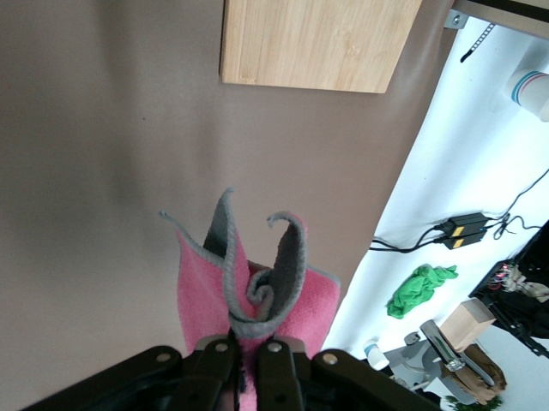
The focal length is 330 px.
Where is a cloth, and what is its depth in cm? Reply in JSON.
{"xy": [416, 290], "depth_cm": 94.9}
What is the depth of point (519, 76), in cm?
55.3
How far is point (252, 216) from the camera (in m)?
0.557
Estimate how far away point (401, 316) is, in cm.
98.3
